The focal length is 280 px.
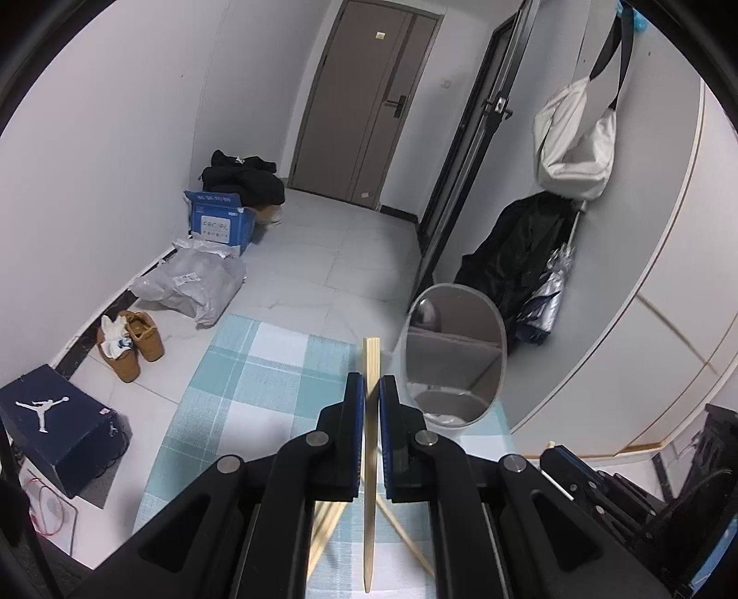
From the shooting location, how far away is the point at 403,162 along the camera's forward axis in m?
2.186

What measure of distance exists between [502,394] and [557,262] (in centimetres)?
35.7

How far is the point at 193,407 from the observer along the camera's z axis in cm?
26.5

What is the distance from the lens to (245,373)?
0.326 m

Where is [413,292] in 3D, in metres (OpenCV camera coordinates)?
(0.215, -0.108, 1.347)

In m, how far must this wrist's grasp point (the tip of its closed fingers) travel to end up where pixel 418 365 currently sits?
0.151

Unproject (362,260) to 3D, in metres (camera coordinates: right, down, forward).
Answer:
(-0.032, -0.312, 1.601)

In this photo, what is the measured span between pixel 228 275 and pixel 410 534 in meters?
0.997

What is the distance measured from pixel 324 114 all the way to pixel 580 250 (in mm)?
2308

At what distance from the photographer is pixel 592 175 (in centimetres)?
36.4

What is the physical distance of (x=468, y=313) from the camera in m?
0.280

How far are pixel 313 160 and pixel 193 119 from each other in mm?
1551

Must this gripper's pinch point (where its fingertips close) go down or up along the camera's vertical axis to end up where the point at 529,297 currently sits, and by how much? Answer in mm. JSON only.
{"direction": "up", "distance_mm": 72}

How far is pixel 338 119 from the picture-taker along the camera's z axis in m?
1.987

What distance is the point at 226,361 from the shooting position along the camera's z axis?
329 millimetres

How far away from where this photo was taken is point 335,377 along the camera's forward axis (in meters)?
0.367

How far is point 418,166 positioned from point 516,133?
1.509 m

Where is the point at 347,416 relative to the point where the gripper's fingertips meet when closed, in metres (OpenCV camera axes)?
(-0.006, -0.003, -0.044)

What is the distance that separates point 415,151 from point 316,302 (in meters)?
1.746

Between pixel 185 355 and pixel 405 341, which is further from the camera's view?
pixel 185 355

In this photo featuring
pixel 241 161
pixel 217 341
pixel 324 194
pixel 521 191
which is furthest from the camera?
pixel 324 194

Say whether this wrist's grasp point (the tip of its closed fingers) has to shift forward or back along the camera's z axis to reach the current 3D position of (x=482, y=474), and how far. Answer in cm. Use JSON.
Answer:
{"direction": "back", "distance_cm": 6.8}

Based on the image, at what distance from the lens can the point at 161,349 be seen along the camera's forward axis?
2.362ft

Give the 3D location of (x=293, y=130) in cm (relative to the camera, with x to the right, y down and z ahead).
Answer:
(-64.2, -158.4, 200.5)

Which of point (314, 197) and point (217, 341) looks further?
point (314, 197)

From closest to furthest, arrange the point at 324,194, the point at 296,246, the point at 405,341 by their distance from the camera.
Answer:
the point at 405,341
the point at 296,246
the point at 324,194
